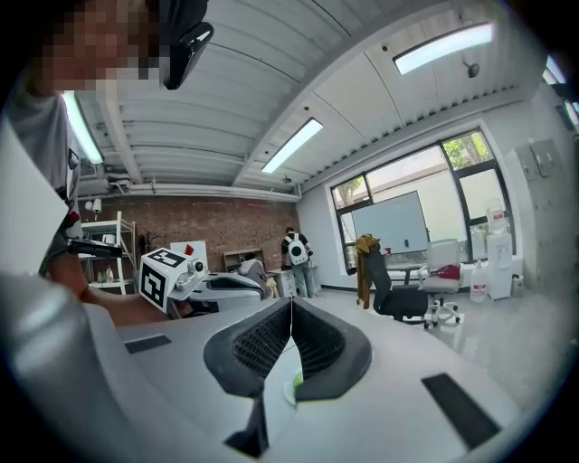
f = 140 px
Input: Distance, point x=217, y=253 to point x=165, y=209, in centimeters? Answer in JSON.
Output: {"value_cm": 131}
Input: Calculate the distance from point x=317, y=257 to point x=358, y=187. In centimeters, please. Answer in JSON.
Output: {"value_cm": 195}
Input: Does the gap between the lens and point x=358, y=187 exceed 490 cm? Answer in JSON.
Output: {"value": false}
